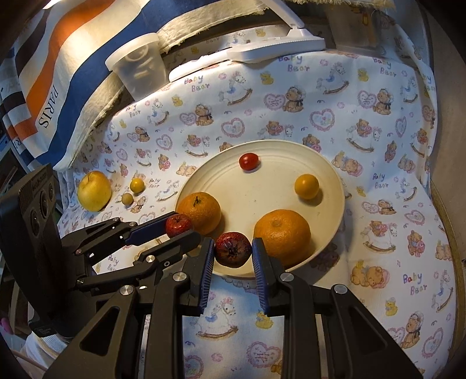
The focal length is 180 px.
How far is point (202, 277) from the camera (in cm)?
8.0
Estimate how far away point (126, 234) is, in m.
0.14
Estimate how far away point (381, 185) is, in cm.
19.8
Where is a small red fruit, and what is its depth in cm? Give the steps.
Location: (233, 249)
Edges: (232, 268), (233, 231)
Span in the image = √((233 − 232)² + (268 − 231)²) = 37 px
True span ≈ 2.6 cm
Depth = focal length × true span / span in the image = 180 × 2.6 / 37 = 12.6 cm
